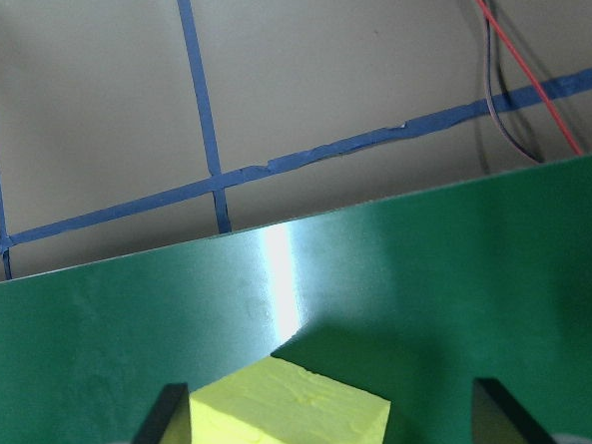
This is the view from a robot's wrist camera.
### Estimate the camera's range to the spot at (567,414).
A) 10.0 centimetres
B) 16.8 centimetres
B

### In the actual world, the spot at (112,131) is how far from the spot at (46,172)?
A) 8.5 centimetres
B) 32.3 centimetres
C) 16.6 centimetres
A

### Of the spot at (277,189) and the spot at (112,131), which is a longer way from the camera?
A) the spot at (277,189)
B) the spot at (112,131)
B

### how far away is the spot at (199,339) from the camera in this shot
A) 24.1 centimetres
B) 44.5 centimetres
A

